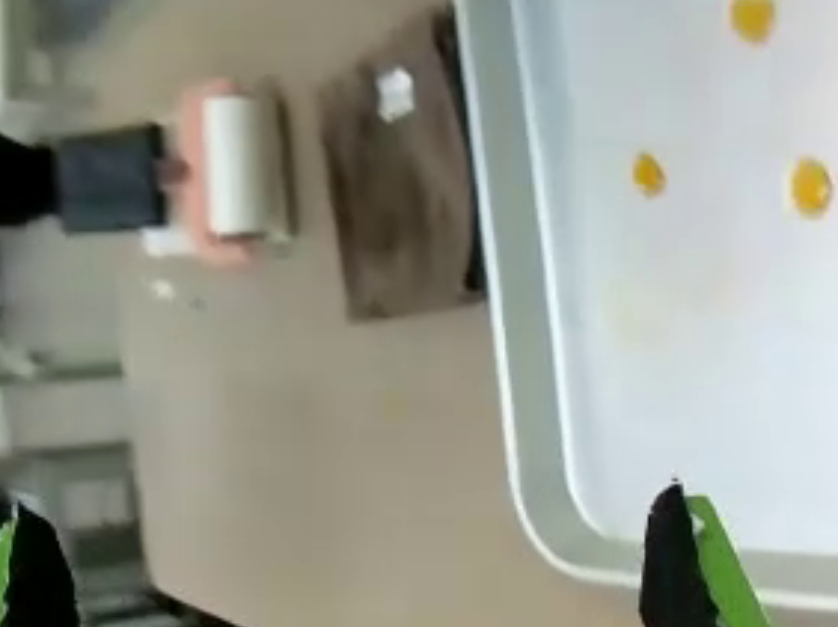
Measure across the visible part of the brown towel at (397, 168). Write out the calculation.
Actual size ≈ 16.5 cm
Edges: (383, 46), (415, 311)
Size in pixels = sqrt((415 - 383)^2 + (311 - 46)^2) = 267 px
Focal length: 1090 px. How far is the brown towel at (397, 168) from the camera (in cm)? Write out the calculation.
Distance from the camera = focal length * actual size / size in pixels = 1090 * 16.5 / 267 = 67.4 cm
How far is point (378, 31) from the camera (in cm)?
69.0
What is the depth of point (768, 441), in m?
0.418
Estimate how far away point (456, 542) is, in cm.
63.0
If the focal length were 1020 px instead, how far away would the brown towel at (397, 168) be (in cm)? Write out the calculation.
Distance from the camera = focal length * actual size / size in pixels = 1020 * 16.5 / 267 = 63.0 cm
